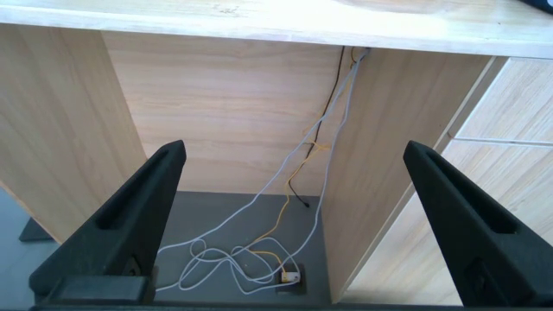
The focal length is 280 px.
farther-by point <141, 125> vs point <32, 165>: 44.2 cm
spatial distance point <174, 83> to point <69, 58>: 28.2 cm
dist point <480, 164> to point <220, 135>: 82.5 cm
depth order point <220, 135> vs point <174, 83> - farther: Point <220, 135>
